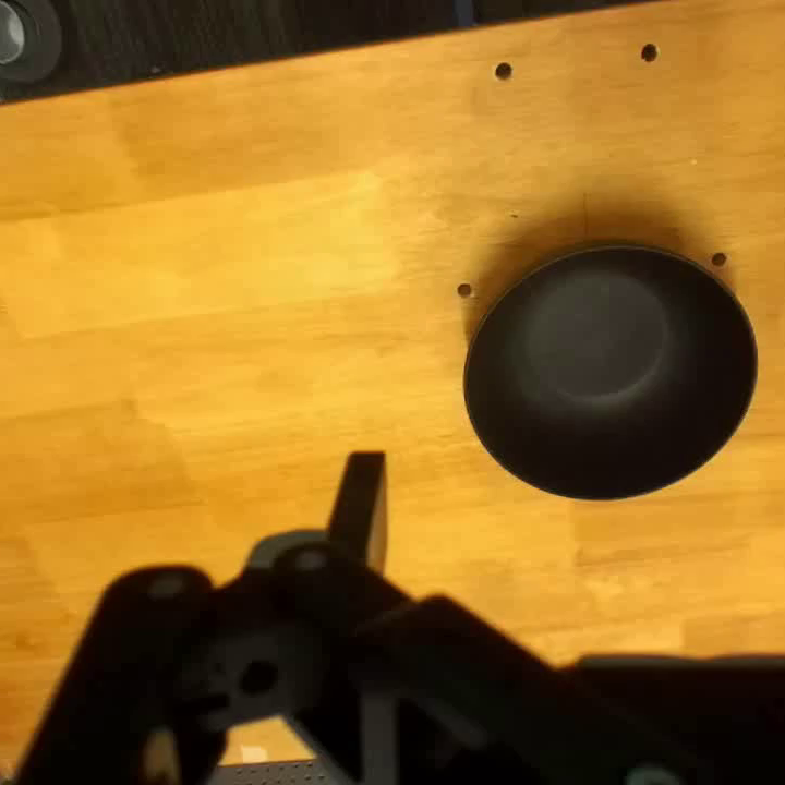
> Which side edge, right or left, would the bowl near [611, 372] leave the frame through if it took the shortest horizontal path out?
right
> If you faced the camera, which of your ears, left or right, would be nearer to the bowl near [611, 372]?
left
